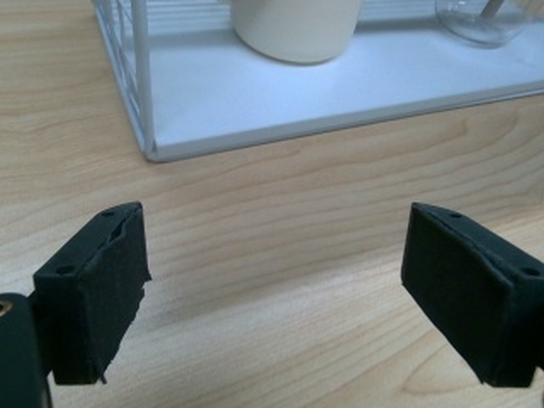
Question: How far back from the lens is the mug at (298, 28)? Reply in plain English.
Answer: I'd estimate 22.3 cm.

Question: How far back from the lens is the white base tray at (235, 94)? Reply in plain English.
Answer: I'd estimate 21.4 cm.

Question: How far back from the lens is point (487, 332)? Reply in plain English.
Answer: I'd estimate 7.4 cm.

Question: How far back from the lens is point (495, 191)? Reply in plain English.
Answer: I'd estimate 23.3 cm.

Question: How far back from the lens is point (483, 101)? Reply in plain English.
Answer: I'd estimate 28.5 cm.

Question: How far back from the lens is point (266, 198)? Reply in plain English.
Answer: I'd estimate 19.1 cm.

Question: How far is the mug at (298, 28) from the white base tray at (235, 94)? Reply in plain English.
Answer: Straight line: 5.6 cm.

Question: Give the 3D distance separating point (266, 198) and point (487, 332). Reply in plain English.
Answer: Just about 12.8 cm.

